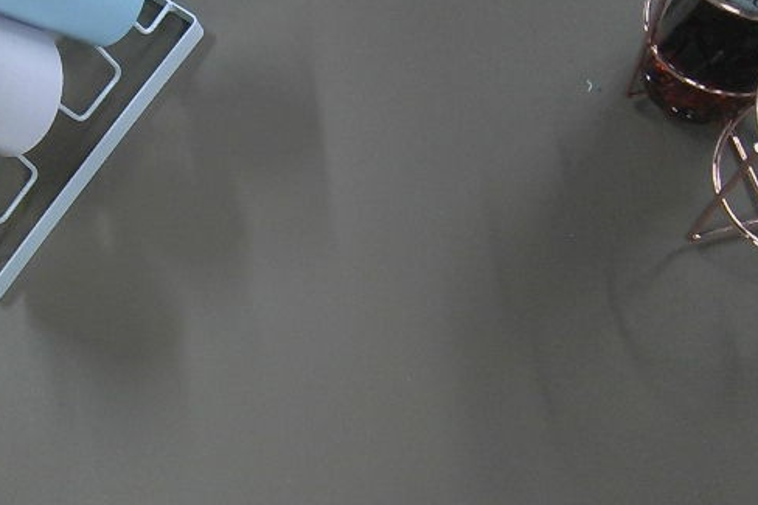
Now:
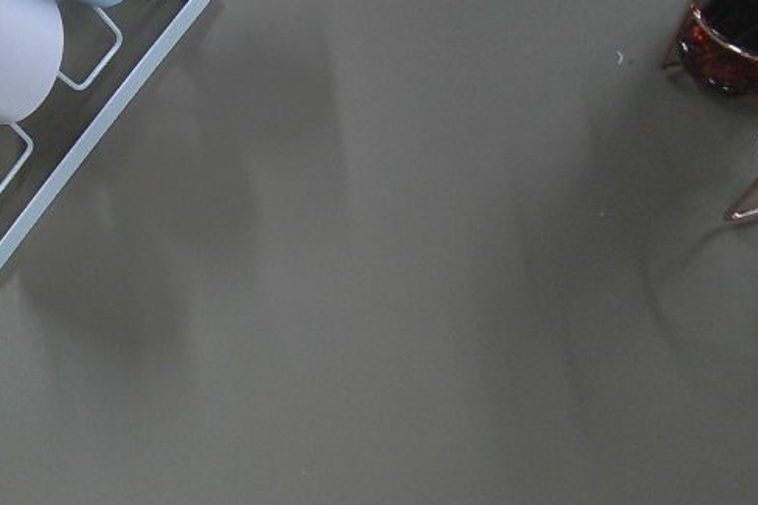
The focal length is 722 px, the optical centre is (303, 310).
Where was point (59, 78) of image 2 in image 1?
[61, 111]
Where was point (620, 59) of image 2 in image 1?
[589, 87]
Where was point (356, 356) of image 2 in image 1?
[340, 371]
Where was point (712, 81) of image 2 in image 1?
[675, 109]
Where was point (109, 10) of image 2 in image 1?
[108, 47]
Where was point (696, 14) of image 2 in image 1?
[654, 49]
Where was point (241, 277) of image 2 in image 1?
[232, 296]
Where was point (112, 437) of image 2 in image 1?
[112, 448]
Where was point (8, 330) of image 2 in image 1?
[15, 347]
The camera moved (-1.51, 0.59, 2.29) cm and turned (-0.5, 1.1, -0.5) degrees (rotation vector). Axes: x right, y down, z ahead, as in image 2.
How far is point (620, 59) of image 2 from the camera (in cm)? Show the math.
Match in image 1: (589, 87)
Lens distortion: small
Without the rotation = (589, 87) rotated by (0.5, -1.1, 0.5) degrees = (576, 84)
Disparity in x = 576 - 620 = -44 px
Pixels from centre = 576 - 303 = 273 px
Depth = (focal length * move right - pixels from centre * move ahead) / disparity = (722 * (-1.51) - 273 * 2.29) / (-44) = (-1090.22 - 625.17) / (-44) = -1715.39 / (-44) = 39.0 cm
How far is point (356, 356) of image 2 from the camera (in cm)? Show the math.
Match in image 1: (340, 371)
Lens distortion: small
Without the rotation = (340, 371) rotated by (0.5, -1.1, 0.5) degrees = (326, 365)
Disparity in x = 326 - 356 = -30 px
Pixels from centre = 326 - 303 = 23 px
Depth = (focal length * move right - pixels from centre * move ahead) / disparity = (722 * (-1.51) - 23 * 2.29) / (-30) = (-1090.22 - 52.67) / (-30) = -1142.89 / (-30) = 38.1 cm
